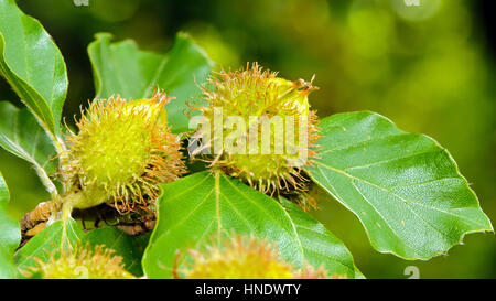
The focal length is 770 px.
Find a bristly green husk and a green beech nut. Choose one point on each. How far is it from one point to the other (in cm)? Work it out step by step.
Bristly green husk: at (245, 261), depth ≈ 12.1 cm
Green beech nut: at (260, 105), depth ≈ 15.5 cm
Offset in the image plane ≈ 2.7 cm
Depth offset = 15.5 − 12.1 = 3.4 cm
Straight-line distance = √(offset in the image plane² + depth offset²) = √(2.7² + 3.4²) = 4.3 cm
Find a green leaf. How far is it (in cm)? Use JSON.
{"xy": [240, 216], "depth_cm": 14.7}
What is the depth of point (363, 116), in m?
0.18
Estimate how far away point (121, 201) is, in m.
0.16
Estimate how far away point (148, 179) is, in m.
0.15
